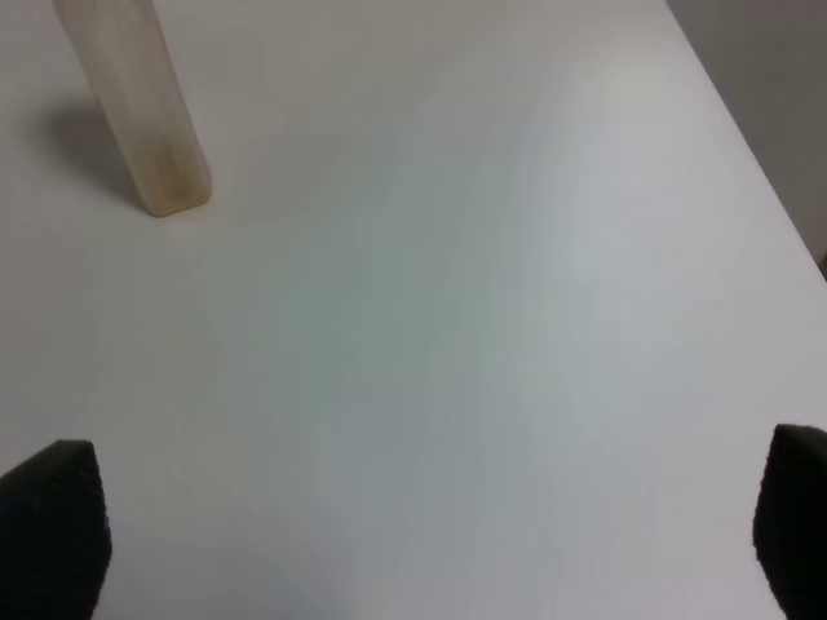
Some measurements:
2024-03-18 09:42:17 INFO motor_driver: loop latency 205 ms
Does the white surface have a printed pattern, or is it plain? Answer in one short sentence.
The white surface is plain, with no printed pattern.
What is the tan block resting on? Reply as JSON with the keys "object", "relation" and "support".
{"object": "tan block", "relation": "on", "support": "white surface"}
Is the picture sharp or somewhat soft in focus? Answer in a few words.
Somewhat soft
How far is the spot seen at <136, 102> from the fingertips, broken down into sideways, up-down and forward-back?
Head 14.1 cm to the left, 2.2 cm up and 30.6 cm forward.
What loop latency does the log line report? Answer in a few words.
205 ms
